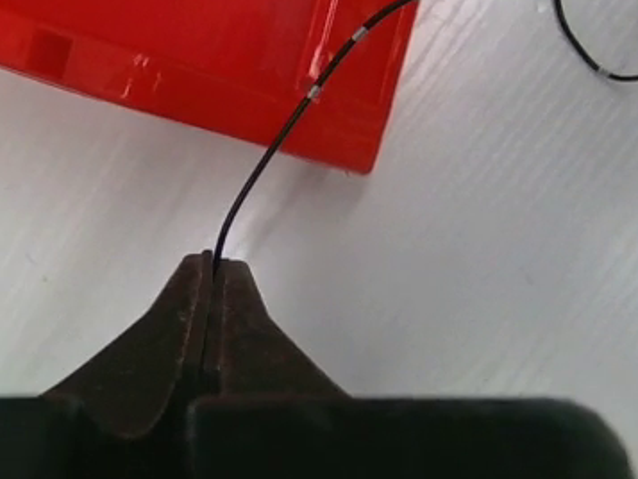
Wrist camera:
Would you say the point at <115, 70> sits under 20 centimeters away from the camera? Return a boolean.
Answer: true
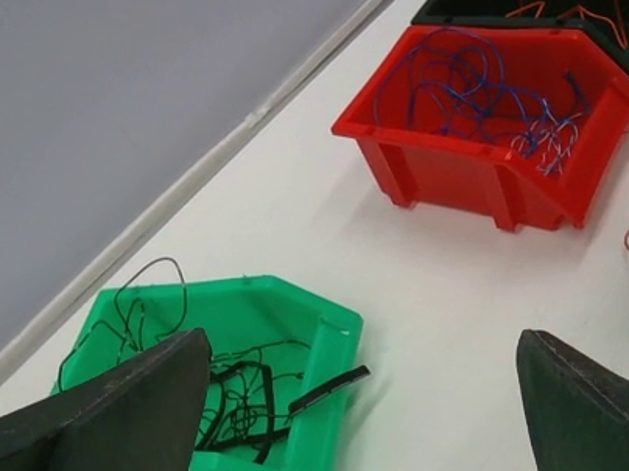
Would you say the point at <570, 258> sits under 60 centimeters away from the camera? Return a boolean.
Answer: true
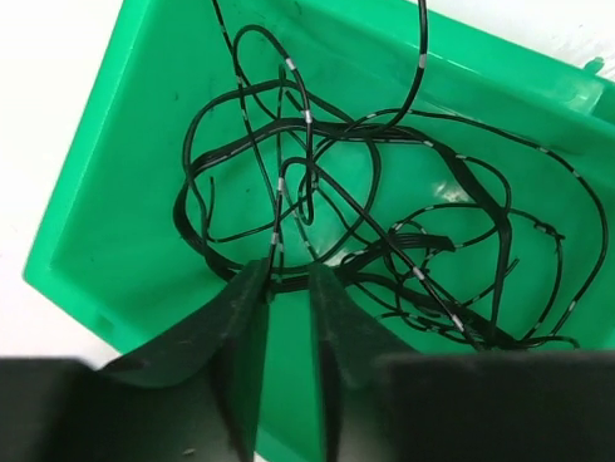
Would you say the point at <596, 372> sits under 1 centimeter away from the camera? Return a boolean.
Answer: false
